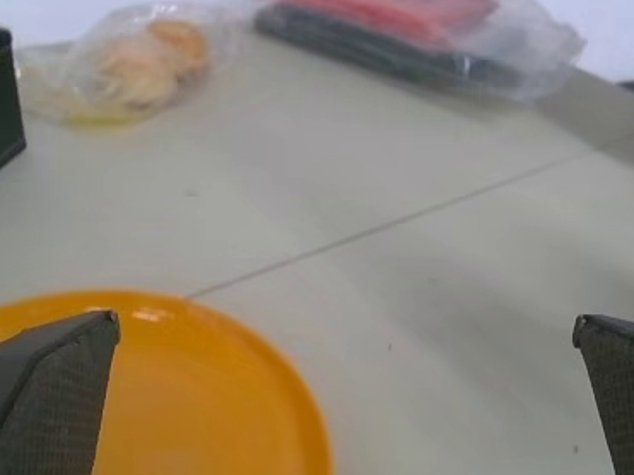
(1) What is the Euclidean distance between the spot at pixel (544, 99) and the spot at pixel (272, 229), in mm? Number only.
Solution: 387
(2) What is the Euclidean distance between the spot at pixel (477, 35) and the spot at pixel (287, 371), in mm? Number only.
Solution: 471
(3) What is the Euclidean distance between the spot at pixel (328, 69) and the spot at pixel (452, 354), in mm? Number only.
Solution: 405
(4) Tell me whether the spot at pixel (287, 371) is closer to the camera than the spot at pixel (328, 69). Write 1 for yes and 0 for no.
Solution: 1
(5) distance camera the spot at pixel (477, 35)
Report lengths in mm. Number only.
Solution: 665
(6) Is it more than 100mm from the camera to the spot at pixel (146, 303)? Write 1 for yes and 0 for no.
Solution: 1
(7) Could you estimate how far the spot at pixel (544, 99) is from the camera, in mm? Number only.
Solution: 693
